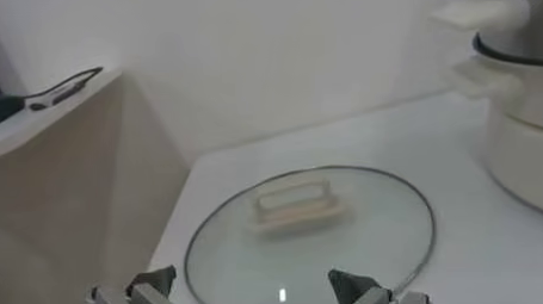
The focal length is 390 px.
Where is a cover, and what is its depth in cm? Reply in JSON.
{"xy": [333, 256], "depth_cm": 40.2}
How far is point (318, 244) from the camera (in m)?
0.426
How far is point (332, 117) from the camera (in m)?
0.704
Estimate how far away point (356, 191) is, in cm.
48.9
